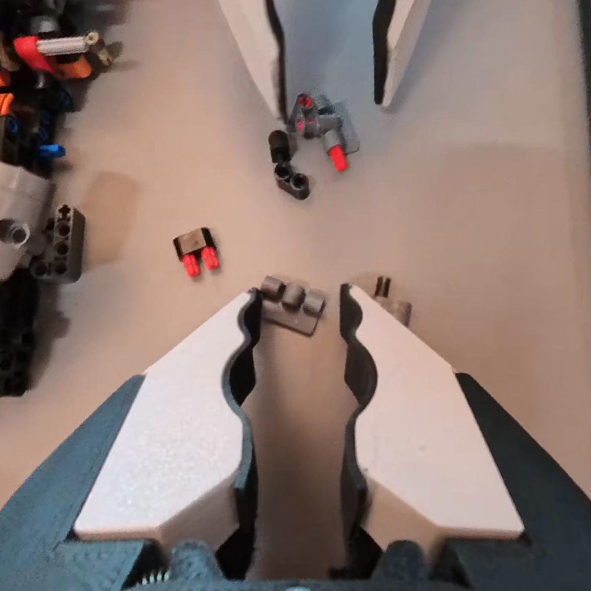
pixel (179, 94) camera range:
7.4in.
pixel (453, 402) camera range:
3.3in.
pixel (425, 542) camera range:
2.3in.
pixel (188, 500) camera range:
2.5in.
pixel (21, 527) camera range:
2.4in.
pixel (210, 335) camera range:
4.2in.
